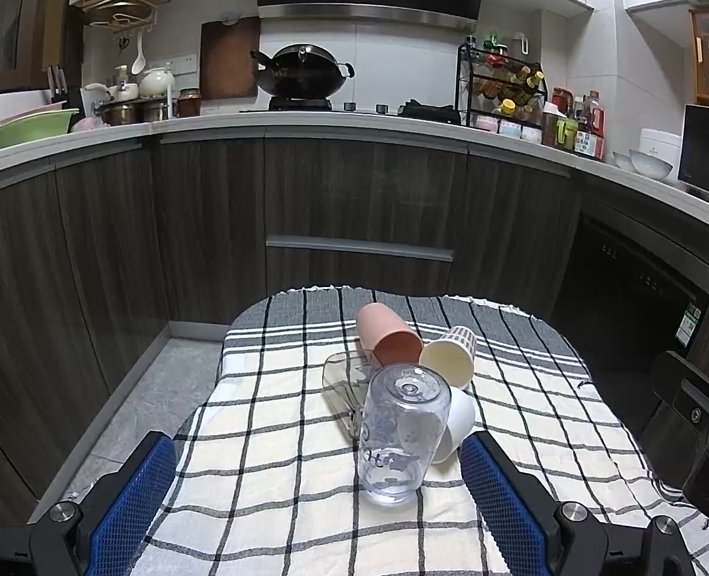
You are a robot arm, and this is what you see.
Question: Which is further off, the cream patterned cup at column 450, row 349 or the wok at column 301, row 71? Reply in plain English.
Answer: Probably the wok.

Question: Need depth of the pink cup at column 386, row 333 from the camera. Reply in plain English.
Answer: Somewhere near 18.0 inches.

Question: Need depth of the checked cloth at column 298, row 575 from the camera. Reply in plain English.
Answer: Roughly 8.8 inches from the viewpoint.

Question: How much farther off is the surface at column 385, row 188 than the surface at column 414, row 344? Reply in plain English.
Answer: Around 23.6 inches, I think.

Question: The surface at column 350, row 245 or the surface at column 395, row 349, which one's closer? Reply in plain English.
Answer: Going with the surface at column 395, row 349.

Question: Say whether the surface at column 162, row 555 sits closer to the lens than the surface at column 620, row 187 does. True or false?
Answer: true

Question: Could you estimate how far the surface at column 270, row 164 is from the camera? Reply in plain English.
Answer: Approximately 41.1 inches.

